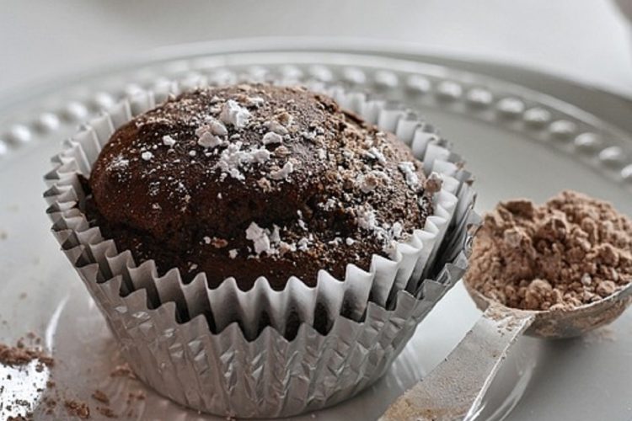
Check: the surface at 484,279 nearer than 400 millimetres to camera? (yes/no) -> Yes.
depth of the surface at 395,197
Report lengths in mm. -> 263 millimetres.
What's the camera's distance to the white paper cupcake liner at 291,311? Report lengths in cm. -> 25.2 centimetres.
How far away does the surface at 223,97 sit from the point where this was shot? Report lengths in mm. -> 272 millimetres.
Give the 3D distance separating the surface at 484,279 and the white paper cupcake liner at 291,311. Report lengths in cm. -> 4.5 centimetres.
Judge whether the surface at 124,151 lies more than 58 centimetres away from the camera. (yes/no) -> No.
